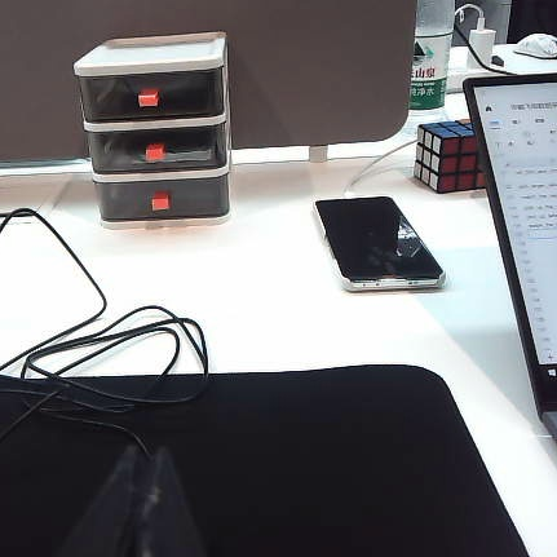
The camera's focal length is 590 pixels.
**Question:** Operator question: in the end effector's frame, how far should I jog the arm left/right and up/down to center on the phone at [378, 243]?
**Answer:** right: 14.7 cm, then down: 17.4 cm

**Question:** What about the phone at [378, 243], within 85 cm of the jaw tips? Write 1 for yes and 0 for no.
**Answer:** 1

